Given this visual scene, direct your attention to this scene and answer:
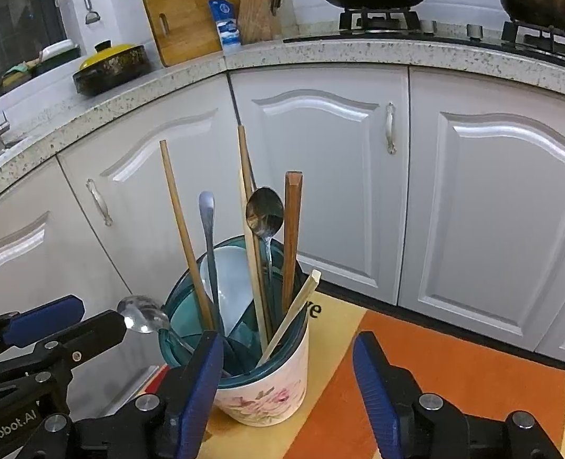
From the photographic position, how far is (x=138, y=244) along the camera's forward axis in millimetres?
676

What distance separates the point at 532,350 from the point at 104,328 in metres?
0.974

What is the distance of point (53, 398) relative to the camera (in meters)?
0.085

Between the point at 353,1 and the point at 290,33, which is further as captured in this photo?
the point at 290,33

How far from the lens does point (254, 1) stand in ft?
2.974

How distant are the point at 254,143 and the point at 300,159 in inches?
5.81

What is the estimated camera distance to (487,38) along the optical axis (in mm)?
545

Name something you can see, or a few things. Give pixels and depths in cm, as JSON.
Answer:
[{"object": "orange cloth", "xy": [312, 457], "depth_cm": 23.6}]

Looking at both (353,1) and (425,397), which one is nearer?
(425,397)

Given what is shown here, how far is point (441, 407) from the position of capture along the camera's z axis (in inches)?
2.68

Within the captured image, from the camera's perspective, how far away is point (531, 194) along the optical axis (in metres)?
0.488

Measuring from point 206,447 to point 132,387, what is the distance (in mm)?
608

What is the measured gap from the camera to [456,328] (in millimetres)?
808

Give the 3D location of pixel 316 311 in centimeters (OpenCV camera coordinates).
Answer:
(4.0, 9.7, 37.7)

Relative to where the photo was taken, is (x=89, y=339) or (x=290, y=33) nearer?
(x=89, y=339)

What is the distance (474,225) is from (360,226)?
0.967ft

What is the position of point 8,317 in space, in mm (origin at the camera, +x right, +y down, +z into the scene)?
(-162, 47, 136)

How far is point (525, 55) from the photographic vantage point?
1.231 ft
